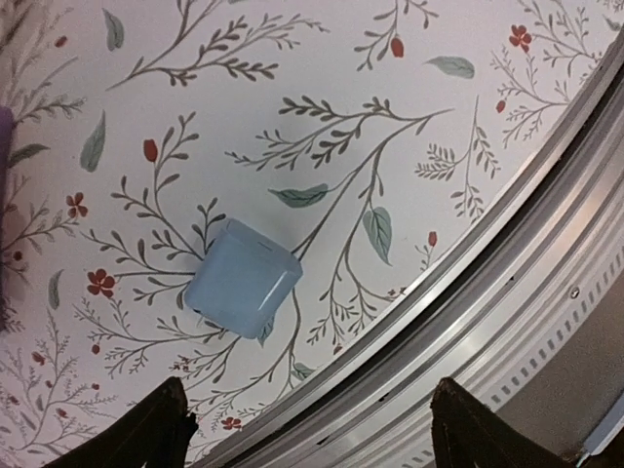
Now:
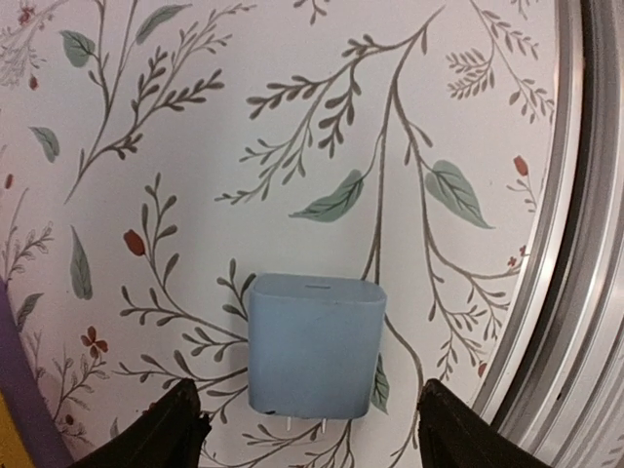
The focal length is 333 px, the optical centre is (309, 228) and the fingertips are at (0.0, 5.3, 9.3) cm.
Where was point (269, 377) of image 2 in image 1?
[205, 287]
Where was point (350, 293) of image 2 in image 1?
[282, 260]
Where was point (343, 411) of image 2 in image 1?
[240, 330]
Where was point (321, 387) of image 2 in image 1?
[236, 308]
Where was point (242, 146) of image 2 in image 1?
[262, 128]
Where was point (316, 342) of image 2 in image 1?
[247, 280]
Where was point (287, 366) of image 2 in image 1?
[223, 286]
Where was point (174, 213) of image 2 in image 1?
[191, 145]
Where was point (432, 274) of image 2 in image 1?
[336, 272]
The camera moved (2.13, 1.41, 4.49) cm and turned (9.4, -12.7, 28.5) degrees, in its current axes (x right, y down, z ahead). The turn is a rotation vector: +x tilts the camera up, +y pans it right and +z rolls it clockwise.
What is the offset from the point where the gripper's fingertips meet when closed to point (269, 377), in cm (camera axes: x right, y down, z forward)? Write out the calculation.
In image 1: (205, 287)
Lens distortion: small
With the camera's turn undone = (205, 287) rotated by (-9.4, 12.7, -28.5) degrees = (330, 367)
Disparity in x = 330 - 269 = 61 px
Pixels from centre = 330 - 309 = 21 px
Depth = (focal length * move right - pixels from centre * move ahead) / disparity = (333 * 2.13 - 21 * 4.49) / 61 = (709.29 - 94.29) / 61 = 615 / 61 = 10.1 cm
Right of the camera ~ -1.3 cm
Down from the camera ~ 4.9 cm
Offset = (right, down, depth) - fingertips = (-1.3, 4.9, 10.1) - (0.0, 5.3, 9.3) = (-1.3, -0.4, 0.8) cm
Would the fingertips close on that exact spot? maybe
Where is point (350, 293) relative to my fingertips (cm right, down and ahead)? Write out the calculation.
In image 1: (282, 260)
Lens distortion: small
With the camera's turn undone = (282, 260) rotated by (-9.4, 12.7, -28.5) degrees = (387, 306)
Disparity in x = 387 - 350 = 37 px
Pixels from centre = 387 - 309 = 78 px
Depth = (focal length * move right - pixels from centre * move ahead) / disparity = (333 * 2.13 - 78 * 4.49) / 37 = (709.29 - 350.22) / 37 = 359.07 / 37 = 9.7 cm
Right of the camera = (x - centre x) * depth / focal length = (350 - 309) * 9.7 / 333 = 1.2 cm
Down from the camera = (y - centre y) * depth / focal length = (293 - 228) * 9.7 / 333 = 1.9 cm
Offset = (right, down, depth) - fingertips = (1.2, 1.9, 9.7) - (0.0, 5.3, 9.3) = (1.2, -3.4, 0.4) cm
Would the fingertips close on that exact spot? no
